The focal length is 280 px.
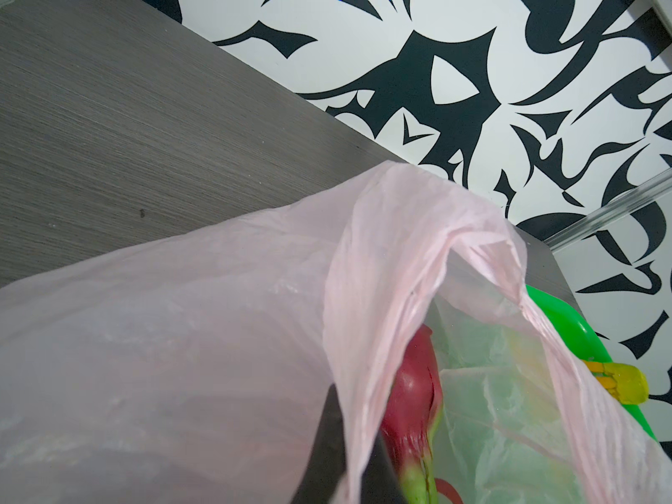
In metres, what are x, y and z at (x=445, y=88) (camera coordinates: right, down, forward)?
(0.211, -0.293, 0.523)

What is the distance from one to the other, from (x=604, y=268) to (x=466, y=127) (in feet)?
1.79

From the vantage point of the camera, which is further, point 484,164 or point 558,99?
point 484,164

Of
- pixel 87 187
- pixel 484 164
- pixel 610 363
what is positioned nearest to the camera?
pixel 87 187

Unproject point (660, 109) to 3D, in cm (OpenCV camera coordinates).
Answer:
(66.2, -27.2, 54.0)

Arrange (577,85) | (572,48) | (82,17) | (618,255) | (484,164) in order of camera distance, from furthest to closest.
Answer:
(618,255), (484,164), (577,85), (572,48), (82,17)

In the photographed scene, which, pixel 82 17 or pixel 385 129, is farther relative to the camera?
pixel 385 129

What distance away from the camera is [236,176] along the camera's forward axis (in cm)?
34.1

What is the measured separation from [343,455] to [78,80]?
411mm

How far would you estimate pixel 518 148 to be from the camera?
61.8cm

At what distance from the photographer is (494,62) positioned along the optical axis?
0.49 m

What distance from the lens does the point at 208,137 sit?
0.35 meters

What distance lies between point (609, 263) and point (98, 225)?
104.0 cm

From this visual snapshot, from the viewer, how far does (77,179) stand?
24.9cm

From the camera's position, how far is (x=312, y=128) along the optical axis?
18.61 inches

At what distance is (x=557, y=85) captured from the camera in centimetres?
51.5

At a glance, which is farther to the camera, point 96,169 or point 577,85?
point 577,85

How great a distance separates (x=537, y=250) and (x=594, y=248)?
0.556 ft

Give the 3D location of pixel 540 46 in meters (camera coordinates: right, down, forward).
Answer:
(0.358, -0.336, 0.467)

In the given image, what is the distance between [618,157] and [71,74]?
3.260 feet

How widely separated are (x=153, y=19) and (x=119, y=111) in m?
0.20

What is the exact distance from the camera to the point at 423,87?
522 mm

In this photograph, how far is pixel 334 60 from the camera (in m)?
0.49
